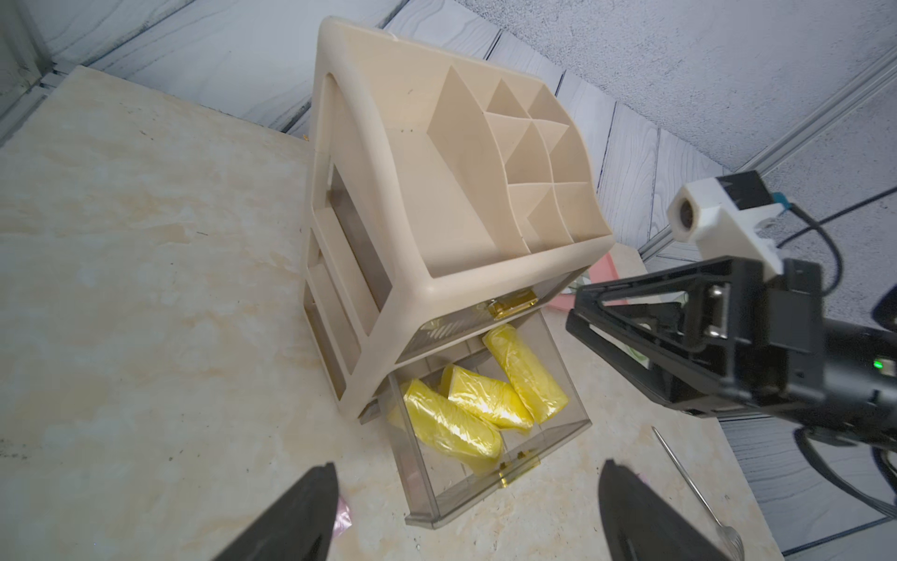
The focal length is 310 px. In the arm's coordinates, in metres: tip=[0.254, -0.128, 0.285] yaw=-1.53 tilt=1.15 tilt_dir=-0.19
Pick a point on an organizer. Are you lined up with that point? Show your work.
Organizer: at (456, 223)
Where the gripper would land if lowered straight down: (326, 519)
Gap right in the picture ≈ 0.020 m
Gap up in the picture ≈ 0.156 m
Picture right, in the arm's axes = (cos(yaw), sin(yaw)) = (cos(-1.53), sin(-1.53)) = (0.041, -0.999)
Picture up, in the arm's axes = (-sin(yaw), cos(yaw)) = (0.999, 0.041)
Move = gap right × picture right + gap up × picture up = 0.020 × (0.041, -0.999) + 0.156 × (0.999, 0.041) = (0.157, -0.014) m
New position = tip + move = (0.254, -0.128) + (0.157, -0.014) = (0.411, -0.142) m
Distance to move = √(0.157² + (-0.014)²) = 0.158 m
Lined up (within 0.02 m)? 0.158 ≥ 0.02, so no
